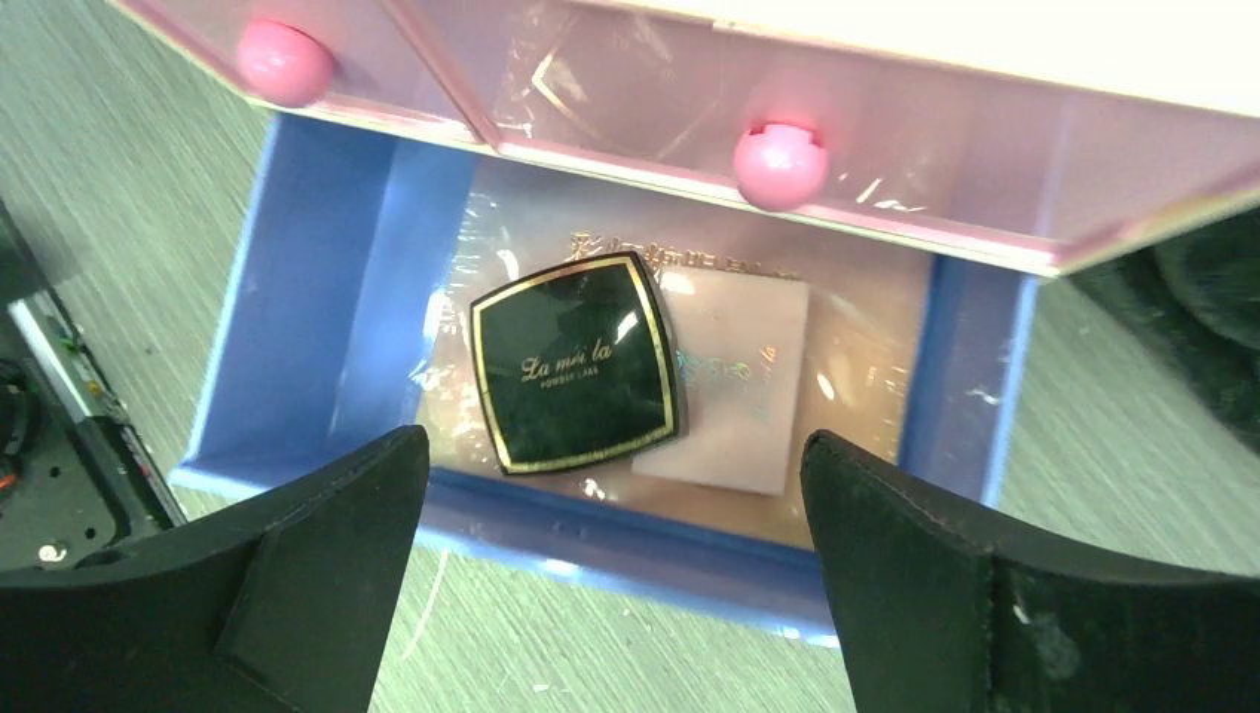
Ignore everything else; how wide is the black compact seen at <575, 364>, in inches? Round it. 3
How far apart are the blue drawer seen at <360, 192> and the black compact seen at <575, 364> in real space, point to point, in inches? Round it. 4
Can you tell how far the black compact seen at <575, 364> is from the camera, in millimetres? 207
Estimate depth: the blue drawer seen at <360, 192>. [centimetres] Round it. 24
